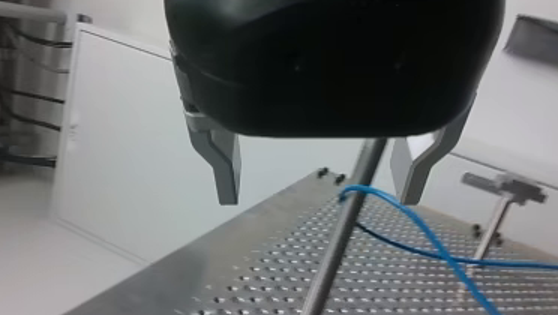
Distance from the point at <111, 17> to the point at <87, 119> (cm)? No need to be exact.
45 cm

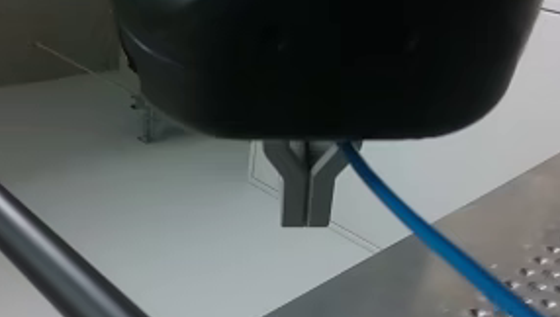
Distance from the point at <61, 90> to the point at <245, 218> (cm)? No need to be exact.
113 cm

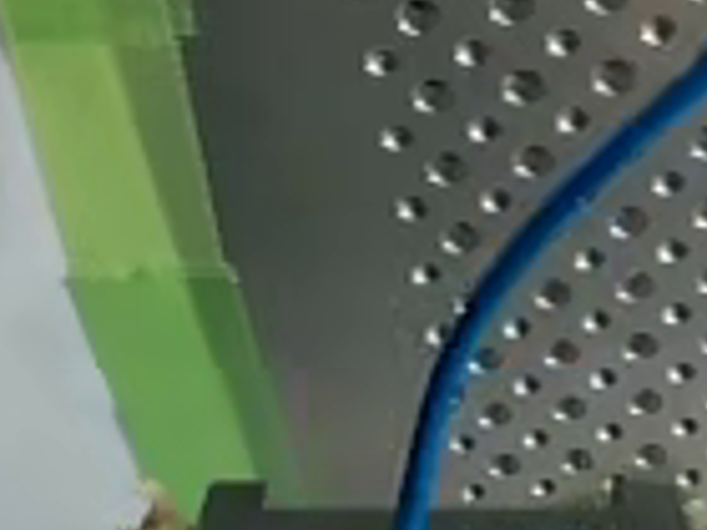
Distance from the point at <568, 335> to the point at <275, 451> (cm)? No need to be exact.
9 cm

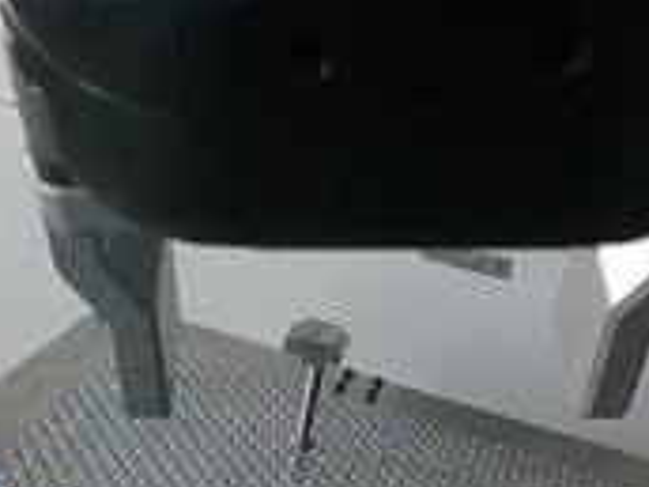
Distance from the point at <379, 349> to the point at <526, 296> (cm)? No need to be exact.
22 cm

